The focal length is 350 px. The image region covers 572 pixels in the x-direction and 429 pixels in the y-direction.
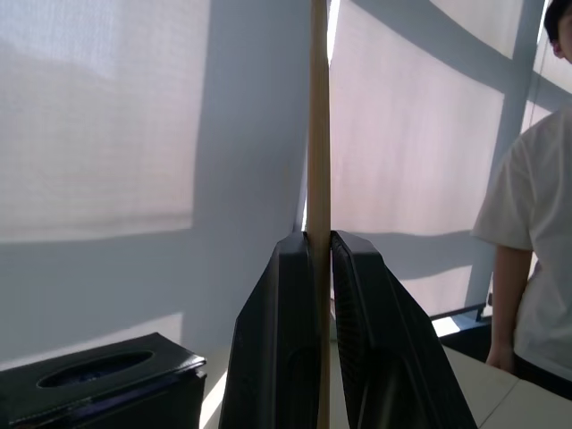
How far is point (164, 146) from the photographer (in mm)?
765

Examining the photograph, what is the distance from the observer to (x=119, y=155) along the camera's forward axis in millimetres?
712

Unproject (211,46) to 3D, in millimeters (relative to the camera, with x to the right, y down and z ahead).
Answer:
(-166, -377, 786)

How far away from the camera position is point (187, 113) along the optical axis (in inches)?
30.83

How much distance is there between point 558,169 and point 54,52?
1070mm

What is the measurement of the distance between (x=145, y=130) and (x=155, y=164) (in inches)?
2.81

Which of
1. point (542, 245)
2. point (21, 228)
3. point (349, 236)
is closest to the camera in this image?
point (349, 236)

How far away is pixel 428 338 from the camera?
0.205 feet

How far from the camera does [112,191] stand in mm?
715

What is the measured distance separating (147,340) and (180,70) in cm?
55.7

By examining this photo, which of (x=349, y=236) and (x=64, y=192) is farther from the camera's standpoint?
(x=64, y=192)

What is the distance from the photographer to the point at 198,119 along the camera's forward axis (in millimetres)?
803

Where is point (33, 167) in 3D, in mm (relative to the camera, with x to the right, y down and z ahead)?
(-448, -84, 623)

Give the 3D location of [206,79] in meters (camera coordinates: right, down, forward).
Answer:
(-0.178, -0.304, 0.796)

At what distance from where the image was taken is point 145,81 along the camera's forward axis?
2.351 ft

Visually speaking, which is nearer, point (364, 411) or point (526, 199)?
point (364, 411)

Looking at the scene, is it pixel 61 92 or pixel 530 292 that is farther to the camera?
pixel 530 292

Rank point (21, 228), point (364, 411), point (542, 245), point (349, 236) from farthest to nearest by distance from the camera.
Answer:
point (542, 245), point (21, 228), point (349, 236), point (364, 411)

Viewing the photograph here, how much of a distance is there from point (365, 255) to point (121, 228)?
2.465ft

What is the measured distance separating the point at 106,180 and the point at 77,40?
0.256 meters

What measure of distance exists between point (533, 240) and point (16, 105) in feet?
3.636

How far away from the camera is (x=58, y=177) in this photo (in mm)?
650

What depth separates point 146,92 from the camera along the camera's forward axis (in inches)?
28.41
